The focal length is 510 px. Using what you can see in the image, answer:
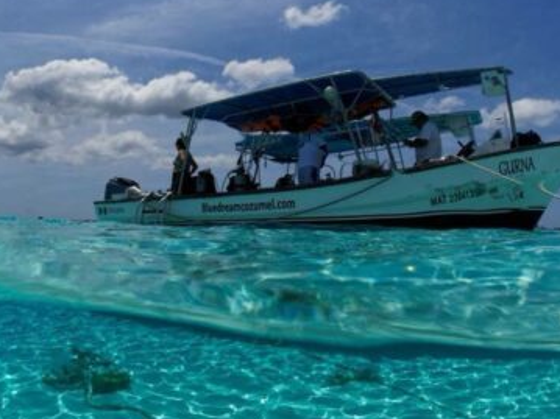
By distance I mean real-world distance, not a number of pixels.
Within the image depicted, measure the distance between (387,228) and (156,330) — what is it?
7.96 metres

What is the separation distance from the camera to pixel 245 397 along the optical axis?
5570mm

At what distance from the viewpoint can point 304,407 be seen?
17.6ft

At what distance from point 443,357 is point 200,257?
499cm

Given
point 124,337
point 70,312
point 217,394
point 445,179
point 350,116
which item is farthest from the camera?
point 350,116

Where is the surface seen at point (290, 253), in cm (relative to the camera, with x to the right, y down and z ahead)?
(21, 90, 1044)

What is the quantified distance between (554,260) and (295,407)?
6.50 meters

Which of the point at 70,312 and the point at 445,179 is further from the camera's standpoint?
the point at 445,179

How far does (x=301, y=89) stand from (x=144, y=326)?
911 centimetres

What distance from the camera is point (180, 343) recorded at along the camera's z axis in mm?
7745

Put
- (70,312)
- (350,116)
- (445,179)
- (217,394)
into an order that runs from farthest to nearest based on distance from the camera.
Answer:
(350,116) → (445,179) → (70,312) → (217,394)

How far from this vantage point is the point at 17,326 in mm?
8386

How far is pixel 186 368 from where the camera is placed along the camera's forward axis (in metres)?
6.51

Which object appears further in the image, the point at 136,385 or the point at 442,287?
the point at 442,287

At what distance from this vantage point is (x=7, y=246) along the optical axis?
1227cm

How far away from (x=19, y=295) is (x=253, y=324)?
488 centimetres

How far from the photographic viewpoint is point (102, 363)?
6.42 meters

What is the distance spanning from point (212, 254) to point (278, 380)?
16.0 ft

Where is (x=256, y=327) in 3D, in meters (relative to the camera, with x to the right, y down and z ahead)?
(-0.39, 1.96, 8.37)

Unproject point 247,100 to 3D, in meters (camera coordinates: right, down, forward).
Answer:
(-1.06, -3.42, 16.28)

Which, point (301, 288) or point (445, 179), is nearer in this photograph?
point (301, 288)

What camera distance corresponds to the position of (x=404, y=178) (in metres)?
14.0

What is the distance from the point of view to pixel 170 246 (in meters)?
11.9
